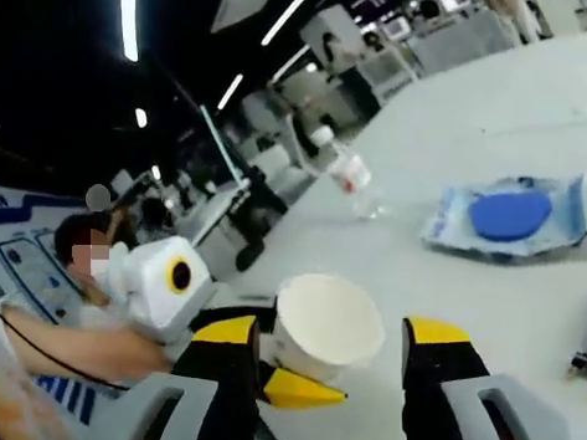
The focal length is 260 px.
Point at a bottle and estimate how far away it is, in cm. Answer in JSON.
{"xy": [348, 168], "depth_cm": 41.3}
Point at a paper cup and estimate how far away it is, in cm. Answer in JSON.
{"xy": [328, 326], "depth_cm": 14.5}
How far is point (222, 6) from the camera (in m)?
2.435
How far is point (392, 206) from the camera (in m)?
0.447
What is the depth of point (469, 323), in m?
0.204
